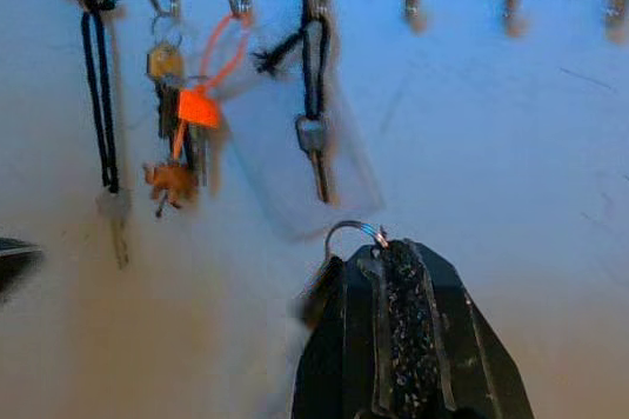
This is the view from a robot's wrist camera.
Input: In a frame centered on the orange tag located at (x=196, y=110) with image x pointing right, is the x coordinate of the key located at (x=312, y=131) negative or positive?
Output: positive
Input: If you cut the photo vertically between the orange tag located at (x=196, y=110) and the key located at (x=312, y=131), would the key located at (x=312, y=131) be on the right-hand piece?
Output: yes
